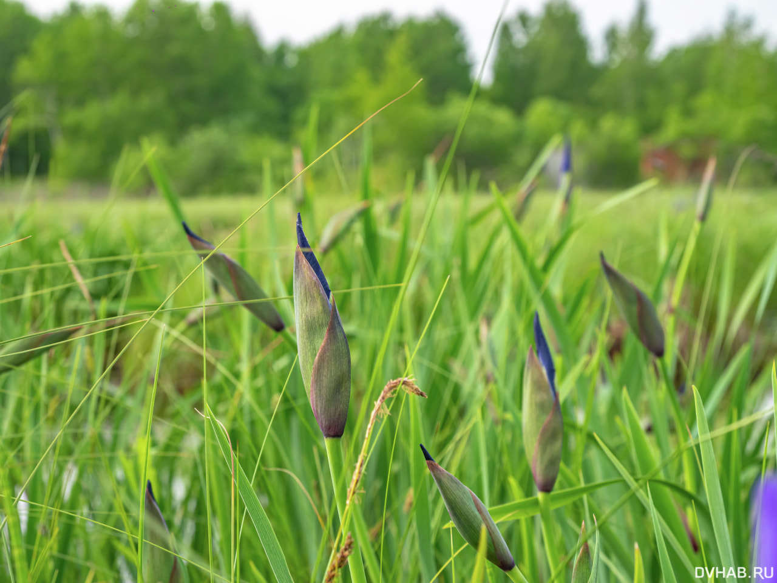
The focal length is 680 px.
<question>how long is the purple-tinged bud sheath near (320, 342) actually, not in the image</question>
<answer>Approximately 7.6 centimetres.</answer>
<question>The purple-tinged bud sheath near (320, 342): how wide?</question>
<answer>Approximately 1.6 centimetres.</answer>
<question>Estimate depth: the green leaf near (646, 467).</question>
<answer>Approximately 34.7 centimetres.</answer>
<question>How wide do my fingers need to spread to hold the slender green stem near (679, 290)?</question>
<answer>Approximately 0.5 centimetres.</answer>
